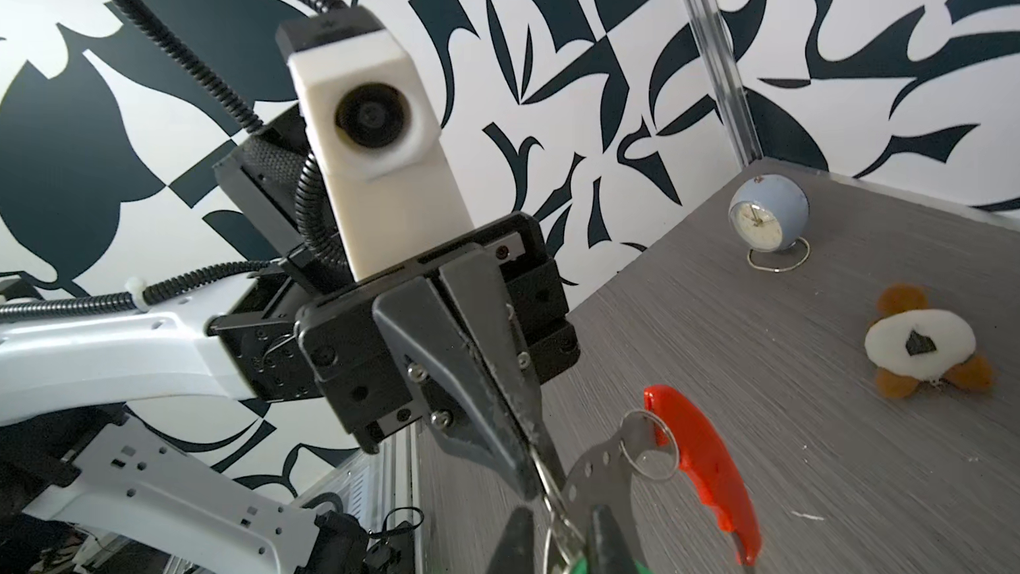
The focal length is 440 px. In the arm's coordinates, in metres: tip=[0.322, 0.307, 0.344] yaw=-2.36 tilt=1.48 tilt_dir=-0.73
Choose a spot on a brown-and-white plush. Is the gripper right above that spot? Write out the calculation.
Brown-and-white plush: at (918, 344)
Spot straight below the gripper: below the picture
Error right in the picture ≈ 0.187 m
Error up in the picture ≈ 0.228 m
Picture right, in the arm's axes = (cos(yaw), sin(yaw)) = (cos(-2.36), sin(-2.36)) = (-0.710, -0.704)
Picture up, in the arm's axes = (-sin(yaw), cos(yaw)) = (0.704, -0.710)
Move = error right * picture right + error up * picture up = 0.187 * (-0.710, -0.704) + 0.228 * (0.704, -0.710) = (0.028, -0.294) m
Target = tip + move = (0.322, 0.307) + (0.028, -0.294) = (0.350, 0.013) m
Distance to move = sqrt(0.028^2 + (-0.294)^2) = 0.295 m
Lined up (within 0.02 m)? 0.295 >= 0.02, so no
